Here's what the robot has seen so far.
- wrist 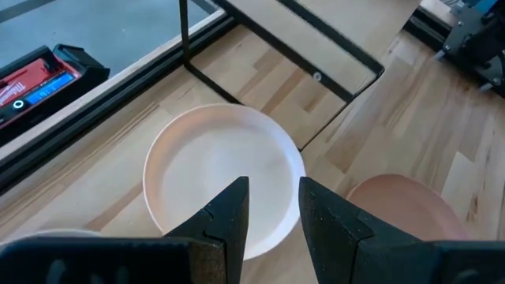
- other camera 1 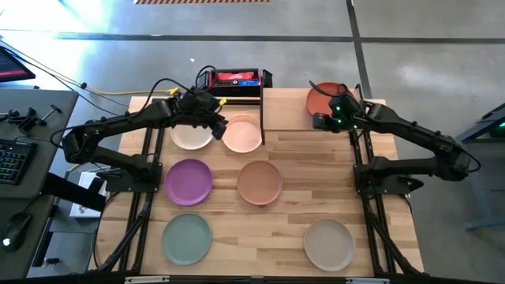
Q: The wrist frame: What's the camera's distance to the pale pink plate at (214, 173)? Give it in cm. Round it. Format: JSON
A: {"estimate_cm": 31}
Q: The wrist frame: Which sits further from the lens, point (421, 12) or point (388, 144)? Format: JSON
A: {"estimate": "point (421, 12)"}
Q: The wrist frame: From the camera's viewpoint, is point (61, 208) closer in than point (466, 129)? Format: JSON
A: {"estimate": true}
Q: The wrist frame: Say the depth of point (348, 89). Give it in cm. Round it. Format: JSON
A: {"estimate_cm": 21}
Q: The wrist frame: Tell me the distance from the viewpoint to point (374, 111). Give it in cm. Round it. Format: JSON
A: {"estimate_cm": 41}
